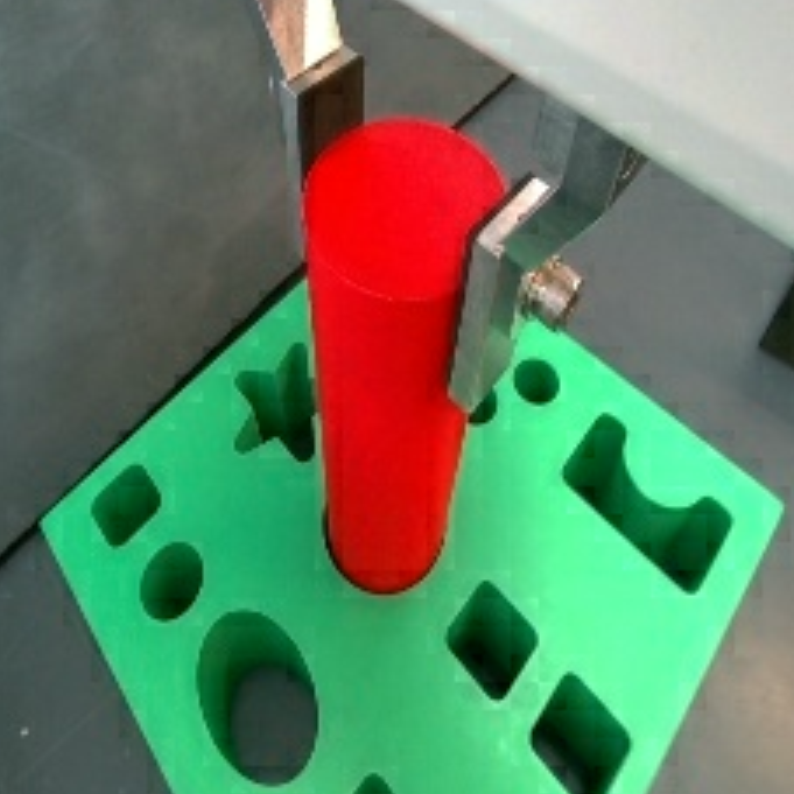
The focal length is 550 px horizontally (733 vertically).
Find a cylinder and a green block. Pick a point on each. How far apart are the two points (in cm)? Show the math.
Cylinder: at (390, 211), depth ≈ 13.1 cm
Green block: at (599, 557), depth ≈ 22.3 cm
Gap in the image plane ≈ 12.2 cm
Depth gap = 22.3 − 13.1 = 9.2 cm
Distance = √(gap in the image plane² + depth gap²) = √(12.2² + 9.2²) = 15.3 cm
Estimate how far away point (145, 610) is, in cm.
22.7
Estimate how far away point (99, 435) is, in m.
0.32
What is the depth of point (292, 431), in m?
0.31
